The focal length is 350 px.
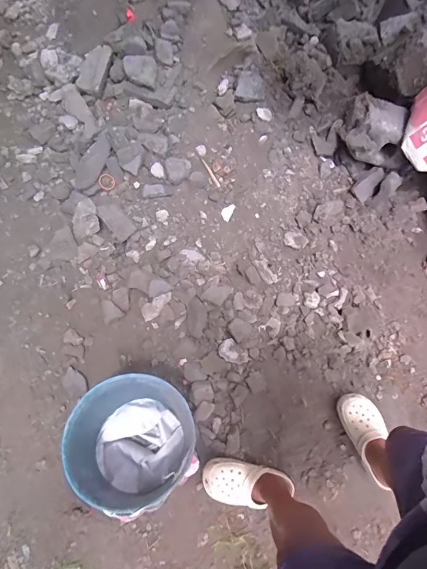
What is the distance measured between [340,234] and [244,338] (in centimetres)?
62.0

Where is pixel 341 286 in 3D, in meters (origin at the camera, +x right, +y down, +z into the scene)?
(0.485, 0.009, 1.334)

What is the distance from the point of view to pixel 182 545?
3.578 ft

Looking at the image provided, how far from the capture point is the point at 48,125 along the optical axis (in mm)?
1482

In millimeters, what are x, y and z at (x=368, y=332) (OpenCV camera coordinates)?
(570, 178, 1299)

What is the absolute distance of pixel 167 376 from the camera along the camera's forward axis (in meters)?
1.22

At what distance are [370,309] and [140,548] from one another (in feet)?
3.66

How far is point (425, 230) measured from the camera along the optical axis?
1557 millimetres

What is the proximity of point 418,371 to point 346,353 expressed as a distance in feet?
1.09

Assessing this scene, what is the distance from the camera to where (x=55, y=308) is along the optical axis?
1223 millimetres

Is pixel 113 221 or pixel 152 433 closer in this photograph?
pixel 152 433

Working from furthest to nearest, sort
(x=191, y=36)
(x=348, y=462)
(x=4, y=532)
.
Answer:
(x=191, y=36) → (x=348, y=462) → (x=4, y=532)

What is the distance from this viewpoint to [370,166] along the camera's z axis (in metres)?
1.54

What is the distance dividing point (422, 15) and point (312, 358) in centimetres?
164.3

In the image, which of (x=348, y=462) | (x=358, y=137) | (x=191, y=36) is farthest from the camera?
(x=191, y=36)

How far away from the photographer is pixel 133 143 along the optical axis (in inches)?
55.06

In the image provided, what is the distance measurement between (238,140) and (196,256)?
57.5cm

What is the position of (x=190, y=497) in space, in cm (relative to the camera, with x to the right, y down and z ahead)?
(-7.3, 68.0, 112.7)

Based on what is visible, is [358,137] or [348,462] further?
[358,137]

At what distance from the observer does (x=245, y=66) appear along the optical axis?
5.402ft

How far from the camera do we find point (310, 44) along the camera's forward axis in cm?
167.6

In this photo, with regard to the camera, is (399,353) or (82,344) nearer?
(82,344)

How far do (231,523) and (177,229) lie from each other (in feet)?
3.37
